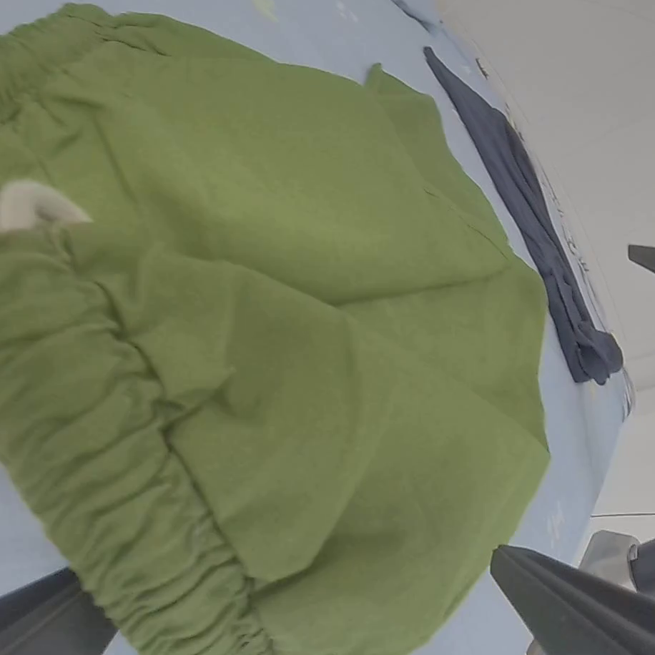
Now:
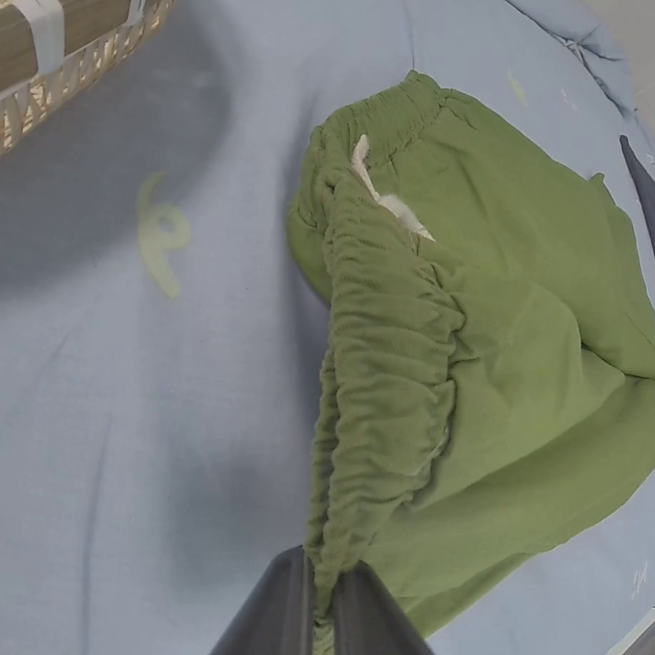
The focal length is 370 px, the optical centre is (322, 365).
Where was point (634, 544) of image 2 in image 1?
[538, 493]
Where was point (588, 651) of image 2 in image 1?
[517, 638]
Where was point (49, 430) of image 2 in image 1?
out of view
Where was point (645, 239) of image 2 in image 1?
[468, 146]
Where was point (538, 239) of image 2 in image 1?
[245, 171]
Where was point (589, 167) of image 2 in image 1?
[378, 78]
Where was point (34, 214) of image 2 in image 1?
out of view
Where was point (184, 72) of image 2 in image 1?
moved
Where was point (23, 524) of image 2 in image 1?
out of view
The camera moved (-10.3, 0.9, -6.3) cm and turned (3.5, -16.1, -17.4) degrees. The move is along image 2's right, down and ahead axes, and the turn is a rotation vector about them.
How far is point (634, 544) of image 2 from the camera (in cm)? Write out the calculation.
In image 1: (538, 493)
Lens distortion: too large to triangulate
Depth by eye ~ 28.5 cm
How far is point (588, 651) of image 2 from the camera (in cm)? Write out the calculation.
In image 1: (517, 638)
Lens distortion: too large to triangulate
Depth by eye ~ 22.8 cm
